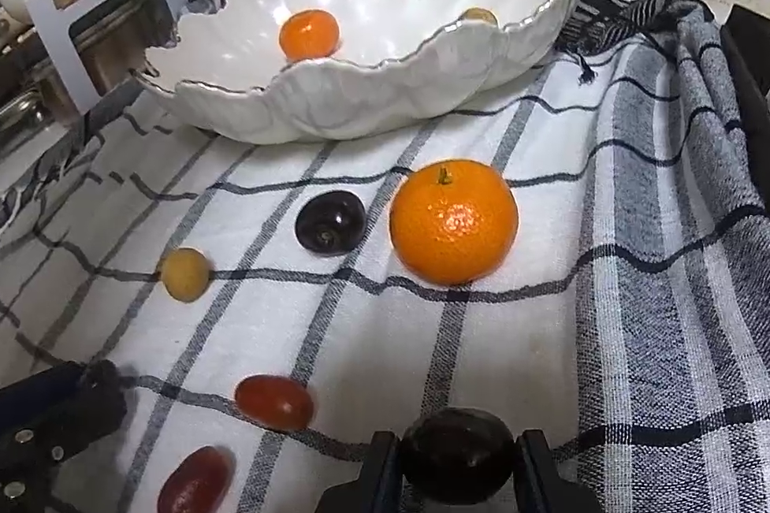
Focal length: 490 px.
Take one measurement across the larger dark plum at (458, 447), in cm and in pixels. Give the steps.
True span ≈ 2.3 cm
Edge pixels: (456, 504), (461, 408)
Apparent span = sqrt((461 - 456)^2 + (504 - 408)^2) = 96 px
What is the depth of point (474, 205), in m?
0.158
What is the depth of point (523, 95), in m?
0.237
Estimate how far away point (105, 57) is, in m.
0.333
